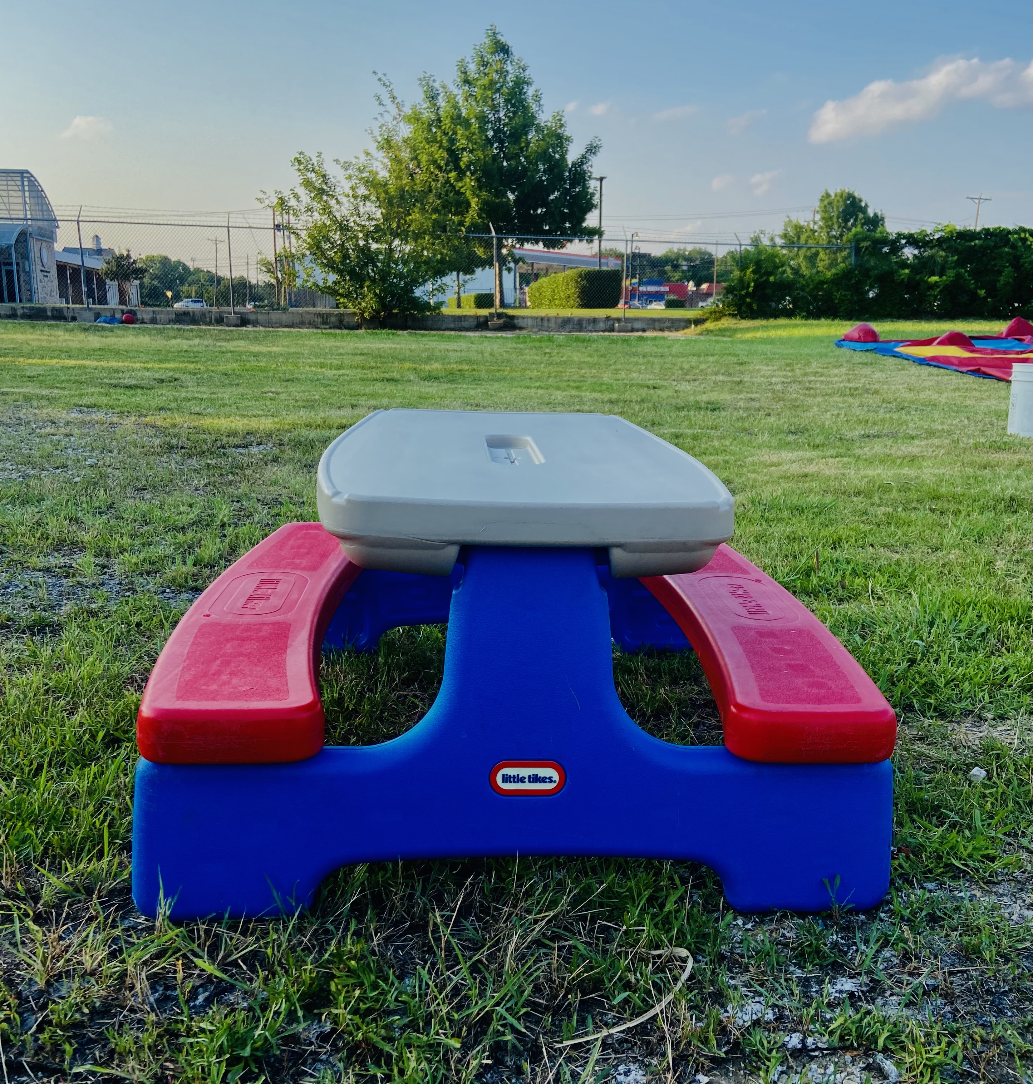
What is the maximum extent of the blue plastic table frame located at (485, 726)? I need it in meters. 0.95m.
